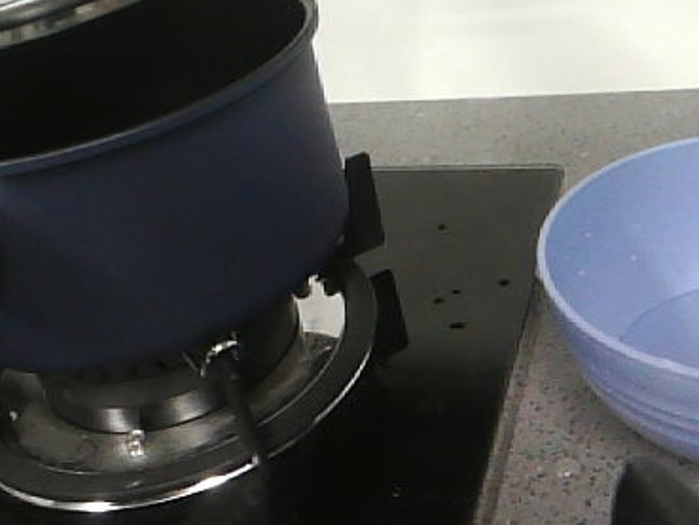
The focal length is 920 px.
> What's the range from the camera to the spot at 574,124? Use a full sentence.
As far as I can tell, the spot at 574,124 is 54.5 cm from the camera.
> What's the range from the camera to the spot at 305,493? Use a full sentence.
As far as I can tell, the spot at 305,493 is 33.9 cm from the camera.
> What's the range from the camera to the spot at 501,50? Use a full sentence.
As far as I can tell, the spot at 501,50 is 58.5 cm from the camera.
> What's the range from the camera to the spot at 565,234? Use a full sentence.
As far as I can tell, the spot at 565,234 is 33.7 cm from the camera.
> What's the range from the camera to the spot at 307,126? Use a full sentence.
As far as I can tell, the spot at 307,126 is 33.5 cm from the camera.
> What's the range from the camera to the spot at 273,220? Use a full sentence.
As far as I can tell, the spot at 273,220 is 32.3 cm from the camera.
